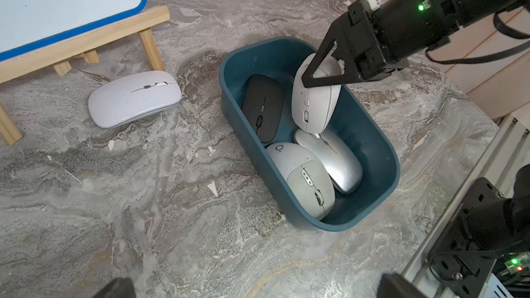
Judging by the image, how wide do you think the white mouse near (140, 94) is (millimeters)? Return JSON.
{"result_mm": 55}
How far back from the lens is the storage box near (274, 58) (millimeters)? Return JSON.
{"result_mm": 390}
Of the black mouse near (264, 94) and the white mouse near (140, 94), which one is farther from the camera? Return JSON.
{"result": "black mouse"}
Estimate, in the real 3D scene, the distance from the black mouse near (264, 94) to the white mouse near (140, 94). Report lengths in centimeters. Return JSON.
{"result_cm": 16.1}
